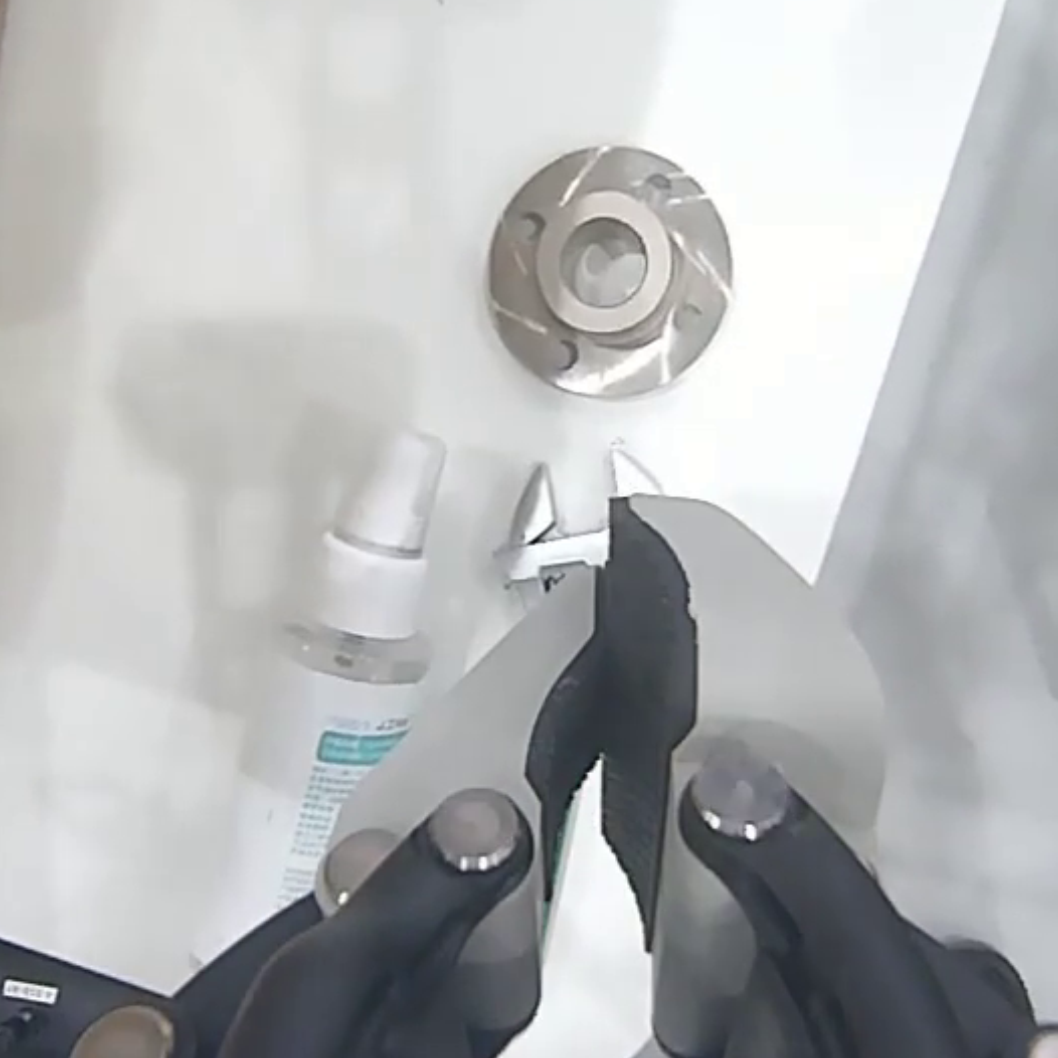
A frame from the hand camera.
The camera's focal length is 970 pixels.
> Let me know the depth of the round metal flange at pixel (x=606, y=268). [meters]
About 0.214 m
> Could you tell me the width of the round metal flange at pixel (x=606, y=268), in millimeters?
About 56 mm
